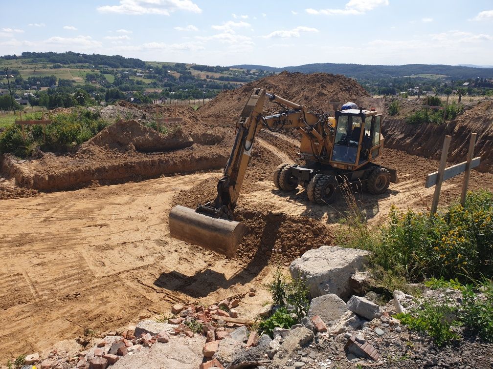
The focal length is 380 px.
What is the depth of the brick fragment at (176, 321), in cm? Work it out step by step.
Edges: (167, 320), (183, 320)
True size ≈ 25.6 cm
Size in the image = 183 − 167 = 16 px
Depth = focal length × true size ÷ size in the image = 380 × 25.6 ÷ 16 = 608.0 cm
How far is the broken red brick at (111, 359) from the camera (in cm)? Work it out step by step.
Edges: (105, 353), (113, 364)
True size ≈ 18.4 cm
Size in the image = √((113 − 105)² + (364 − 353)²) = 14 px
Depth = focal length × true size ÷ size in the image = 380 × 18.4 ÷ 14 = 499.4 cm
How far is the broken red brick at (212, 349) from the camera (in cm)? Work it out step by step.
Edges: (210, 341), (210, 357)
True size ≈ 21.1 cm
Size in the image = 357 − 341 = 16 px
Depth = focal length × true size ÷ size in the image = 380 × 21.1 ÷ 16 = 501.1 cm
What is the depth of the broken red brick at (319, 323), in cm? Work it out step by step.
Edges: (314, 315), (323, 332)
True size ≈ 23.6 cm
Size in the image = √((323 − 314)² + (332 − 315)²) = 19 px
Depth = focal length × true size ÷ size in the image = 380 × 23.6 ÷ 19 = 472.0 cm
